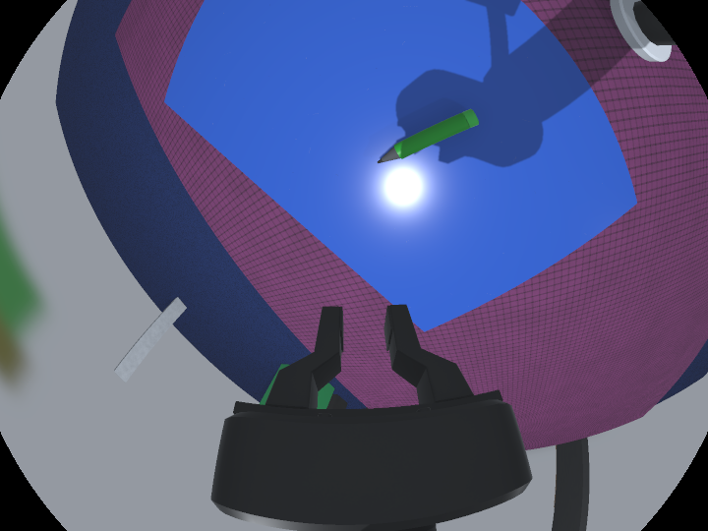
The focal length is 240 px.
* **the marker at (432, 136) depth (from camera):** 19 cm
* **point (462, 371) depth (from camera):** 42 cm
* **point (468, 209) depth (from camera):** 24 cm
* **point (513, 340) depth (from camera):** 33 cm
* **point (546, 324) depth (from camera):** 29 cm
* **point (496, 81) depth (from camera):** 15 cm
